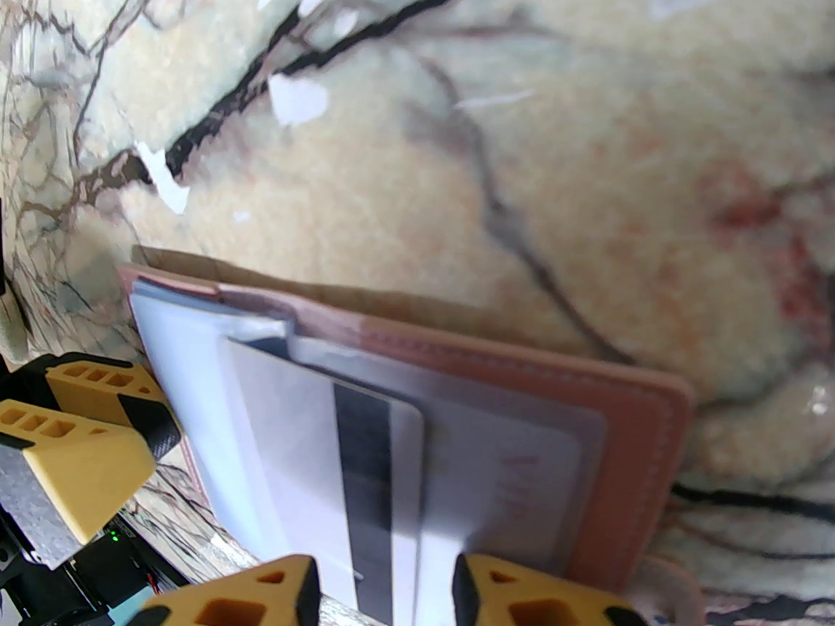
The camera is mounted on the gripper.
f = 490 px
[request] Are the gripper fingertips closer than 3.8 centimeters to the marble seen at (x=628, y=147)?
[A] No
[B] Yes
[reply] [A] No
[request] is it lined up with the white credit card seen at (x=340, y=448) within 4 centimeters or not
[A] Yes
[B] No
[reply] [A] Yes
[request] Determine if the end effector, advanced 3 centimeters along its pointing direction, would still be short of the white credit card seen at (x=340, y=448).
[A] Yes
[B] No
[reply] [B] No
